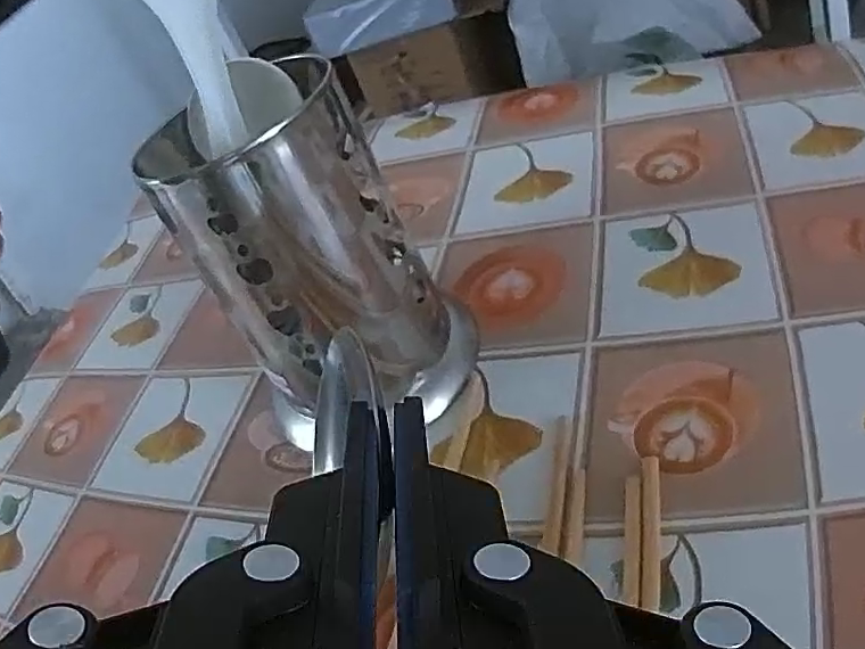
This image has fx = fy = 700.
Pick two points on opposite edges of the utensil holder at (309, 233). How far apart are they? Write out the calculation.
Real size: about 8.5 cm
Opposite edges: (224, 310), (396, 215)
Apparent size = sqrt((396 - 224)^2 + (310 - 215)^2) = 196 px
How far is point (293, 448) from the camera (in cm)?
34.9
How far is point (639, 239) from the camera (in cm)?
37.1
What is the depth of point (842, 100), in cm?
38.5
